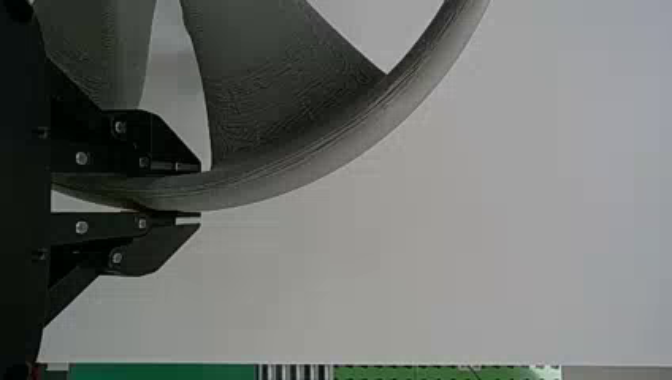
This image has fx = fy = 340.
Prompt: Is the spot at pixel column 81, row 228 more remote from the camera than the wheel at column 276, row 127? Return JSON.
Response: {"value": false}

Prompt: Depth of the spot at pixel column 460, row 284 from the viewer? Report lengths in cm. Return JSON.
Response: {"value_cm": 31.2}

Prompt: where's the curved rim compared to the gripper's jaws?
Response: part of the curved rim is between the gripper's two black jaws.

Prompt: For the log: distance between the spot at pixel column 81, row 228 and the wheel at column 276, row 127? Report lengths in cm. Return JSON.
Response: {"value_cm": 7.5}

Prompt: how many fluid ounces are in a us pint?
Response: there are 16 us fluid ounces in a us pint.

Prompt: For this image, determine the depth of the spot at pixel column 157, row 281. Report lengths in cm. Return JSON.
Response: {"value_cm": 31.9}

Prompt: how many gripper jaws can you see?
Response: there are two gripper jaws.

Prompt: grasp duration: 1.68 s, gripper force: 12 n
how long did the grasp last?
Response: 1.68 s

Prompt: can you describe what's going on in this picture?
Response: a black gripper on the left has its jaws around the rim of a big grey round object with wide blades or spokes. behind it is a plain grey surface, and a strip of green and striped stuff shows along the bottom edge.

